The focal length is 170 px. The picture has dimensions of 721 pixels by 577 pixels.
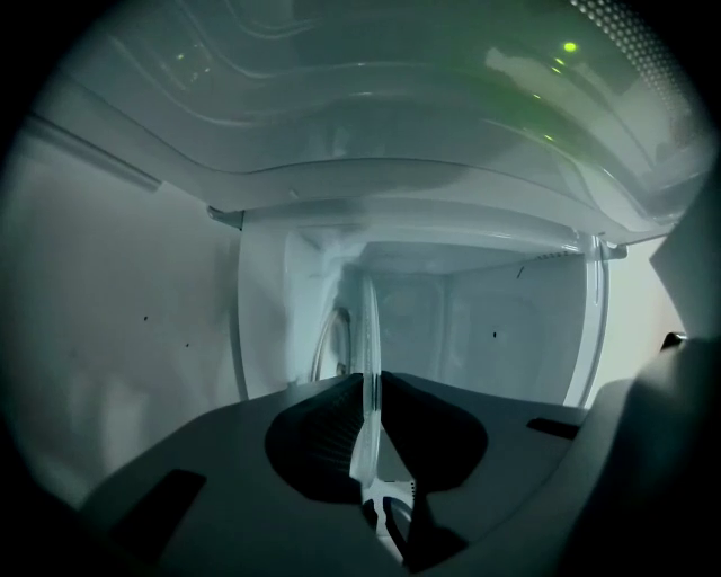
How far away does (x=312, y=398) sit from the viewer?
0.07m

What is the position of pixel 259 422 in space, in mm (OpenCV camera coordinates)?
(-38, 48, 45)

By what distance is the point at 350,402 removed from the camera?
3.28 inches

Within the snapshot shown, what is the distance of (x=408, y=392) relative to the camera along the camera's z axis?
0.07m

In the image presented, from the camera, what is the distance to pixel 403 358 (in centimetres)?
26.0

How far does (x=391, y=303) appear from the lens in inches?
10.20

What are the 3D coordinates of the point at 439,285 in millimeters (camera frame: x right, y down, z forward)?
(114, -1, 248)

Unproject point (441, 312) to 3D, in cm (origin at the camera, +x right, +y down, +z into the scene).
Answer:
(11.7, 4.1, 25.0)

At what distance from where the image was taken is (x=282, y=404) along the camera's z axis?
0.06m

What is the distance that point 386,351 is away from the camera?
0.26m

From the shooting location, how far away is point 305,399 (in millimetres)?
64

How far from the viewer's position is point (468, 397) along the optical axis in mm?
55
